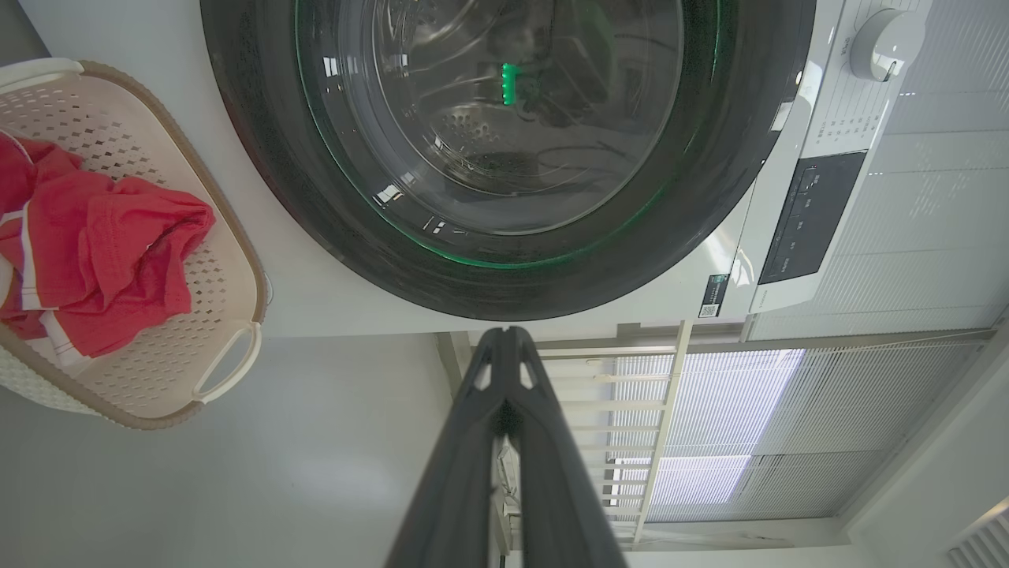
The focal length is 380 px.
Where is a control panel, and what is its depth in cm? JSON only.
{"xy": [803, 213], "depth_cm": 43.9}
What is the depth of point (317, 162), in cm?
36.7
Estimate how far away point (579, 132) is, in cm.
38.8
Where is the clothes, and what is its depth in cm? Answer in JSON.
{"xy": [102, 252], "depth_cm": 30.0}
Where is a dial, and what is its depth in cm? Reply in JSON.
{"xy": [882, 39], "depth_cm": 32.3}
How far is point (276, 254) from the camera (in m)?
0.48
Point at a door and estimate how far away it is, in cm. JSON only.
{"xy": [261, 157], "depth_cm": 36.2}
